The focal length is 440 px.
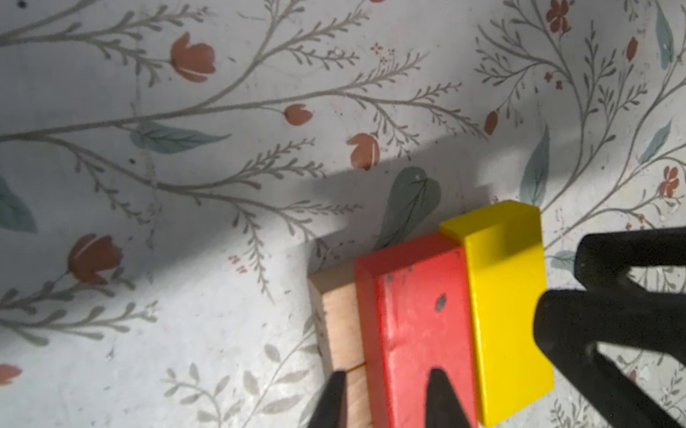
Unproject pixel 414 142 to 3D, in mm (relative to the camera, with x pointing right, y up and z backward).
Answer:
(25, 23, -148)

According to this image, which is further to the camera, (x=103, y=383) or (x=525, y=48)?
(x=525, y=48)

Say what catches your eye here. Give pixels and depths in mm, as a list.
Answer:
- wood blocks (417,329): 127 mm

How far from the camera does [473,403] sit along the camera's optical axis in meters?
0.140

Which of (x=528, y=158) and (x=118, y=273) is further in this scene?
(x=528, y=158)

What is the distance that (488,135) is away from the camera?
6.23 inches

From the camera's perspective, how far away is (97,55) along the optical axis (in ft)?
0.362

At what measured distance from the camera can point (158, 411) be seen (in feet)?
0.446

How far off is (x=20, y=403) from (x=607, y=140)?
21.6 cm

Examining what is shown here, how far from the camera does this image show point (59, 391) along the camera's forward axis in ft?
0.411

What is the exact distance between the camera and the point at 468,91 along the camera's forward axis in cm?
15.1

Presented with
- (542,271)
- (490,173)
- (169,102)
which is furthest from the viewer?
(490,173)

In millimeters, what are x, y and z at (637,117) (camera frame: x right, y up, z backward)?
(136, 41, -187)

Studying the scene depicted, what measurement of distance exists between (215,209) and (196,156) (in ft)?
0.048

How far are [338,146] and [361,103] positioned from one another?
0.015 meters

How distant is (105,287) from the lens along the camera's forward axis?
0.405 feet

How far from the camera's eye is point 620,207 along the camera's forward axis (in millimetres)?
194

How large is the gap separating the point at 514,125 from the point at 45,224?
149 mm
